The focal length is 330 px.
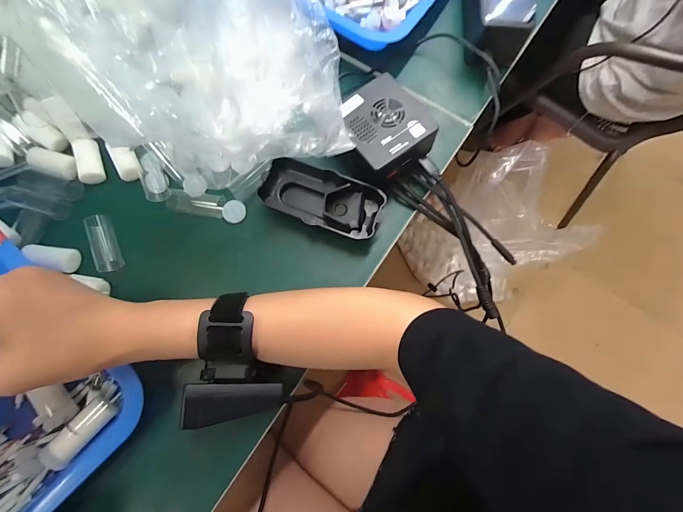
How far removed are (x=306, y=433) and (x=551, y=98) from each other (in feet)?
2.82

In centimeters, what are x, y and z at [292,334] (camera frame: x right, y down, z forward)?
(-3.6, 5.8, 24.2)

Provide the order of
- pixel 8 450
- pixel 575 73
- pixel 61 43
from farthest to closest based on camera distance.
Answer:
pixel 575 73 > pixel 61 43 > pixel 8 450

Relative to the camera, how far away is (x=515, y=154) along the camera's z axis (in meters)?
0.72

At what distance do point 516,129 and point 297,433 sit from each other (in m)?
1.10

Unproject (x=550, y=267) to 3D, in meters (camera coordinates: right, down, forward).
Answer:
(0.667, 0.037, 1.043)

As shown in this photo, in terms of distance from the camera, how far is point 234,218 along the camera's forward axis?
12.24 inches

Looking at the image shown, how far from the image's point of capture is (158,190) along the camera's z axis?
30.8cm

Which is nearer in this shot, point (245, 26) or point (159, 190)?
point (159, 190)

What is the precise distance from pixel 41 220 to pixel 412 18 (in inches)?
16.32

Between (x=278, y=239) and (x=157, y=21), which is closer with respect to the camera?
(x=278, y=239)

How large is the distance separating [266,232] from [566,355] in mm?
996

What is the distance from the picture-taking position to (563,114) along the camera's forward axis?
75.4 centimetres

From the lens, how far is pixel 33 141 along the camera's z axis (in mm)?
317

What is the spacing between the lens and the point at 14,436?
255mm

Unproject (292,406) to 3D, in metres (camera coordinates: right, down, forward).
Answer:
(-0.067, 0.202, 0.440)

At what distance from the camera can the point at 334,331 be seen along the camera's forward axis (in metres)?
0.26

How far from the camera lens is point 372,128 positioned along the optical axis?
11.23 inches

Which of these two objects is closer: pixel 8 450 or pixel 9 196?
pixel 8 450

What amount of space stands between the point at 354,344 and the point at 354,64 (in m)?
0.29

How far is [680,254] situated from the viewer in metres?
1.05

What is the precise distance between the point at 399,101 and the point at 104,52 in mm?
302

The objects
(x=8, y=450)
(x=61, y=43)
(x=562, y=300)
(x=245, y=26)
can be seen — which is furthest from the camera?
(x=562, y=300)
